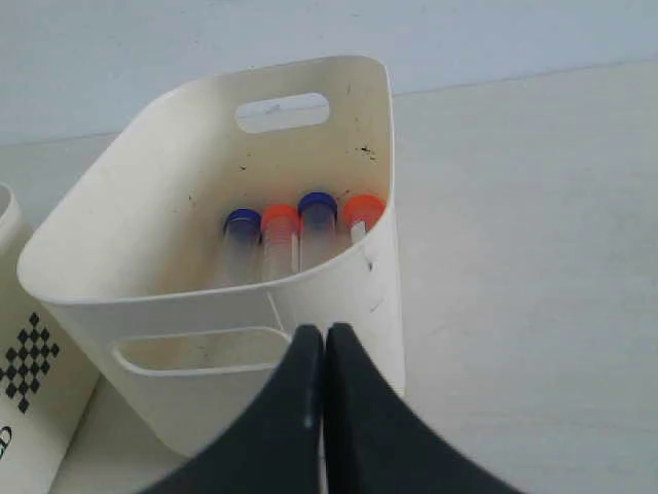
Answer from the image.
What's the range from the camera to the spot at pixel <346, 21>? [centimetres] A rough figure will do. 61
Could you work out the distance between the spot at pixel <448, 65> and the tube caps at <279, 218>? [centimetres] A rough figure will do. 33
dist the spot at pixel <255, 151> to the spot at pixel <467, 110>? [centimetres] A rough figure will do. 27
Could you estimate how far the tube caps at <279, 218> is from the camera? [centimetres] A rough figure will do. 43
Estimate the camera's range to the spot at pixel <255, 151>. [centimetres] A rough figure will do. 43
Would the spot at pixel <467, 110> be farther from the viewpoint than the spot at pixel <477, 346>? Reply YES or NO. YES
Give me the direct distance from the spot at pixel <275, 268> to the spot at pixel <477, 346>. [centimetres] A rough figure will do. 17
